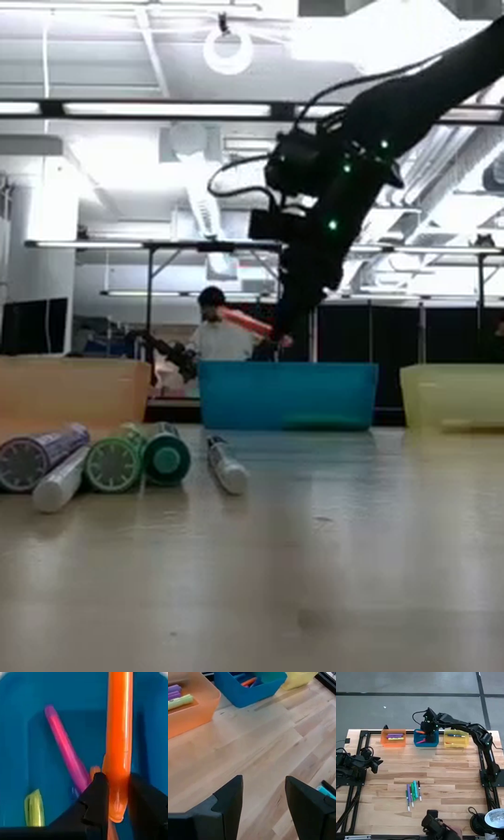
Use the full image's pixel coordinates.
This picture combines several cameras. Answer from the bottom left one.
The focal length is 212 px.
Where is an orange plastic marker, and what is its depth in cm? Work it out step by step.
Location: (118, 713)
Edge pixels: (107, 727), (131, 728)
Size in the image = √((131 - 107)² + (728 - 727)²) = 24 px
Actual size ≈ 1.1 cm
Distance = focal length × actual size / size in the image = 212 × 1.1 / 24 = 9.7 cm
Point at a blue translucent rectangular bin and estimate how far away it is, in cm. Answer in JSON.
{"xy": [17, 745], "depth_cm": 17.8}
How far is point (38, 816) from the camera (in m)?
0.183
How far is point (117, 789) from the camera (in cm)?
9.7
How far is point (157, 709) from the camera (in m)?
0.176
